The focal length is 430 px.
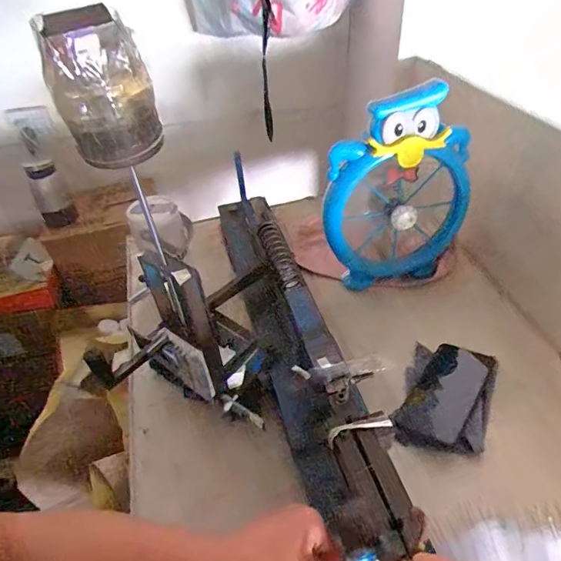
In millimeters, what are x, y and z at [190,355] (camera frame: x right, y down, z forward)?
(-95, 80, 459)

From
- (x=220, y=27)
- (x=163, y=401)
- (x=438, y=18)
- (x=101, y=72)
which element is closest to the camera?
(x=101, y=72)

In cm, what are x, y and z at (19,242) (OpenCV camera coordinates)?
(-71.5, -10.5, 120.3)

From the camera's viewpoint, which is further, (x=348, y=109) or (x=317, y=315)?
(x=348, y=109)

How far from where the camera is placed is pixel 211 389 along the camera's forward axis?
0.50 meters

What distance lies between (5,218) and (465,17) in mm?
1224

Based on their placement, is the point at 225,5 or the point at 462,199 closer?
the point at 462,199

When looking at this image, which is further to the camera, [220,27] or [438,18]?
[220,27]

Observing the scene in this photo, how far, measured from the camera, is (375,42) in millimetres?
1132

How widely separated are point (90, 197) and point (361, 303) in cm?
82.0

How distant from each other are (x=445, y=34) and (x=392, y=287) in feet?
1.96

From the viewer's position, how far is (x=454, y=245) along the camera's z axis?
729 mm

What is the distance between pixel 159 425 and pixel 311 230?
1.514ft

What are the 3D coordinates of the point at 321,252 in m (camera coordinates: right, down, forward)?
(0.080, -0.053, 0.846)

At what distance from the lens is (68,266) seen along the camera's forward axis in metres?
1.25

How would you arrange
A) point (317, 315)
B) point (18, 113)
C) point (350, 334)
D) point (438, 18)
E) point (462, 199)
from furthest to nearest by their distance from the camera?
1. point (18, 113)
2. point (438, 18)
3. point (350, 334)
4. point (462, 199)
5. point (317, 315)

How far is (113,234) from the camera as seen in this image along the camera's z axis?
1.18 metres

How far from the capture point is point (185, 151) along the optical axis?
1.39 meters

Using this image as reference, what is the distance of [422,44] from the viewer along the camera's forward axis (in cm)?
89.7

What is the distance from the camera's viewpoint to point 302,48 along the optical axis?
1.06m

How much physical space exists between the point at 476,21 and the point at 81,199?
41.62 inches

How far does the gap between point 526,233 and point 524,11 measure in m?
0.75

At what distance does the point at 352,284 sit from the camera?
2.503 feet
